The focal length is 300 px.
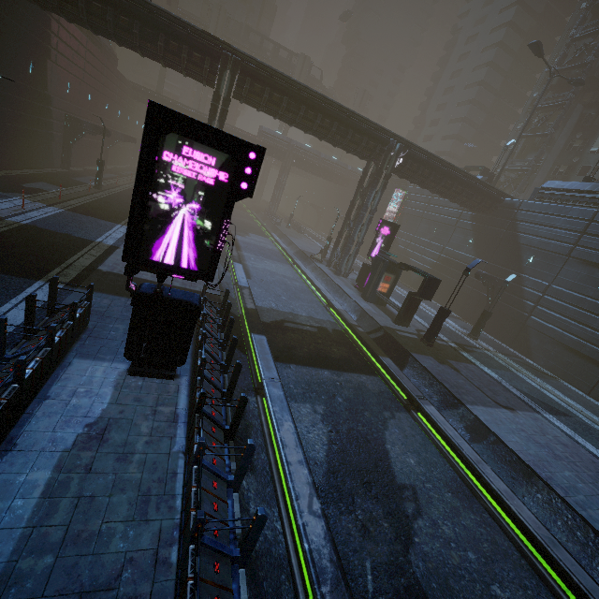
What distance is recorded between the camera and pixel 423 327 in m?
21.8

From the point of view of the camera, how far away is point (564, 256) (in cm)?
2333

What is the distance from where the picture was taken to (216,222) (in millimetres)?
6738

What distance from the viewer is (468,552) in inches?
295

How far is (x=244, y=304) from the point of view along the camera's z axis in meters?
15.1

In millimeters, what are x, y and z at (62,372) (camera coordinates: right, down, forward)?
(-5437, 1662, 6863)

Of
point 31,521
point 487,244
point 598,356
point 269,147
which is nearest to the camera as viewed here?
point 31,521

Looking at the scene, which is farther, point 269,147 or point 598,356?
point 269,147

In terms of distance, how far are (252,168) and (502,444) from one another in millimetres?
12473

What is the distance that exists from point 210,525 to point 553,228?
31191 mm

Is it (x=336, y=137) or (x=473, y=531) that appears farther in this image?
(x=336, y=137)

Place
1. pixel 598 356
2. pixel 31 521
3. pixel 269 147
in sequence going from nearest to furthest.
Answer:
pixel 31 521, pixel 598 356, pixel 269 147

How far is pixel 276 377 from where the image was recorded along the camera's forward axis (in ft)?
33.6

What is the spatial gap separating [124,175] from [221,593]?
4683 centimetres

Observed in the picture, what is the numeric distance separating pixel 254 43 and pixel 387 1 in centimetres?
3637

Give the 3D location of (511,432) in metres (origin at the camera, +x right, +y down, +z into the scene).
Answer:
(8.27, 5.20, 11.69)

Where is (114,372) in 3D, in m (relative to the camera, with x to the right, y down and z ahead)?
(-4.56, 1.81, 7.39)

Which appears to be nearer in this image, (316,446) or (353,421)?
(316,446)

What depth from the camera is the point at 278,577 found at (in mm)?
5504

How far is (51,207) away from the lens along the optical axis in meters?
17.4

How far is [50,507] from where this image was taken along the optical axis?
14.7 feet

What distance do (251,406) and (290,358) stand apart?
4035mm

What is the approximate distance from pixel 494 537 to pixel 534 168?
1829 inches
